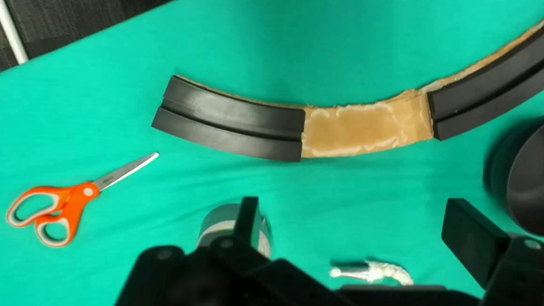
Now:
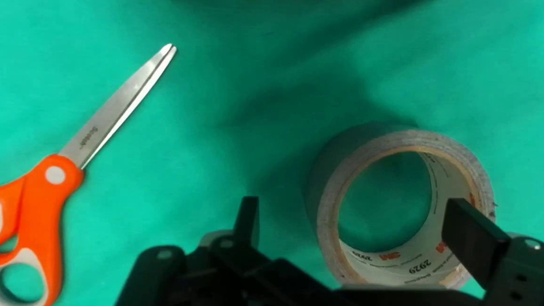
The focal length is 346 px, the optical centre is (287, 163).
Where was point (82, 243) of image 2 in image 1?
[90, 220]
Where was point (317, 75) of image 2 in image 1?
[217, 180]
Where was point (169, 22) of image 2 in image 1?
[158, 144]
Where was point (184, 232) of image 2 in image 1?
[140, 227]
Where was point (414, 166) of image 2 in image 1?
hidden
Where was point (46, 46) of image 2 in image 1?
[101, 138]
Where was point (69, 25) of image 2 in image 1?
[113, 134]
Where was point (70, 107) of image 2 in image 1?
[103, 165]
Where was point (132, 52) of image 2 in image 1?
[138, 151]
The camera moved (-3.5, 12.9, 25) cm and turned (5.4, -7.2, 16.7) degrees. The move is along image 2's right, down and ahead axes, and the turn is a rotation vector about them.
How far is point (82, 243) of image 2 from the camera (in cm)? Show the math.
Same point in image 1: (90, 220)
Lens distortion: small
Without the rotation = (90, 220) rotated by (-5.4, 7.2, -16.7) degrees = (167, 296)
Disparity in x = 167 − 82 = 85 px
Pixels from centre = 167 − 287 = -120 px
Depth = (focal length × move right − pixels from centre × move ahead) ÷ disparity = (346 × (-3.5) − (-120) × 25) ÷ 85 = (-1211 − (-3000)) ÷ 85 = 1789 ÷ 85 = 21.0 cm
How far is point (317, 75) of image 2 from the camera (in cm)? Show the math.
Same point in image 1: (217, 180)
Lens distortion: small
Without the rotation = (217, 180) rotated by (-5.4, 7.2, -16.7) degrees = (273, 225)
Disparity in y = 225 − 75 = 150 px
Pixels from centre = 225 − 163 = 62 px
Depth = (focal length × move down − pixels from centre × move ahead) ÷ disparity = (346 × 12.9 − 62 × 25) ÷ 150 = (4463.4 − 1550) ÷ 150 = 2913.4 ÷ 150 = 19.4 cm
